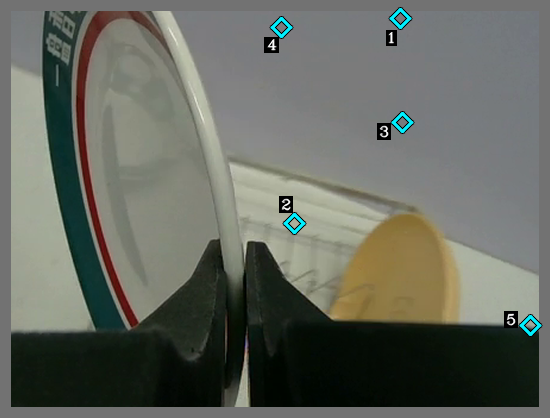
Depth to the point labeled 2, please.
The point labeled 2 sits 61.4cm from the camera.
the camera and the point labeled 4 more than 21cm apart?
Yes.
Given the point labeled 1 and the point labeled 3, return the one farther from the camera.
Comparing the point labeled 1 with the point labeled 3, the object at greater depth is the point labeled 3.
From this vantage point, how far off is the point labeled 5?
Looking through the camera, the point labeled 5 is about 62.8cm away.
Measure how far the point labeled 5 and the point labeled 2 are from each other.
A string stretched from the point labeled 5 to the point labeled 2 would measure 32.7cm.
